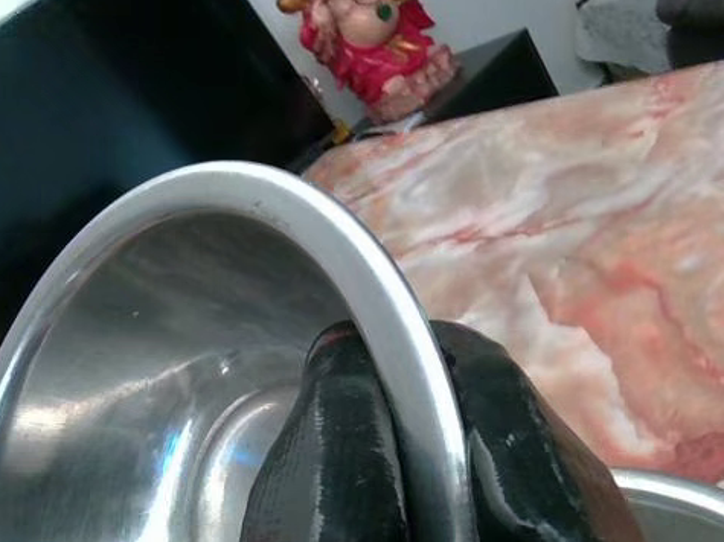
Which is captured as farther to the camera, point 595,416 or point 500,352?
point 595,416

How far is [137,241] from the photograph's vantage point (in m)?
0.12

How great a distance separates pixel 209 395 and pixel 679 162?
13.58 inches

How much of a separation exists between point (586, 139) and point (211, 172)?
43.7 centimetres

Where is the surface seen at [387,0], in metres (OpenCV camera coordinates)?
(0.063, -0.682, 1.572)

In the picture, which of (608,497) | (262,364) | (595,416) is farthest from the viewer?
(595,416)

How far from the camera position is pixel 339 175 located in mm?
826

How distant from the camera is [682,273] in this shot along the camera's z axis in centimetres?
31.0

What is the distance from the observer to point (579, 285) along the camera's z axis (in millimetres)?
348

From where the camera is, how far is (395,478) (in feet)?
0.19

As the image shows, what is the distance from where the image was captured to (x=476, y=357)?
0.245 ft

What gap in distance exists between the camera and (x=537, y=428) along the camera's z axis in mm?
63

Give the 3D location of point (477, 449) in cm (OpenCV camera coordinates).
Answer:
(1.2, 1.8, 6.1)

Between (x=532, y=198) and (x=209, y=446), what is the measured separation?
1.185ft

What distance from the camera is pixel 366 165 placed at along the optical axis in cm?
78.6

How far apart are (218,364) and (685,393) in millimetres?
205

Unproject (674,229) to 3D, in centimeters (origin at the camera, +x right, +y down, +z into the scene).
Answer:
(17.0, -2.2, 33.9)

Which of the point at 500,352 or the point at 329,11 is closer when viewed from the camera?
the point at 500,352

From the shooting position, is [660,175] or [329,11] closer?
[660,175]

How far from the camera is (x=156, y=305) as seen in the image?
0.14 m

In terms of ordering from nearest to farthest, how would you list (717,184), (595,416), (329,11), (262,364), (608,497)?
(608,497) < (262,364) < (595,416) < (717,184) < (329,11)

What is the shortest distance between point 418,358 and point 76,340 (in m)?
0.10

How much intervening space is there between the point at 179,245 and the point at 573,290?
278mm
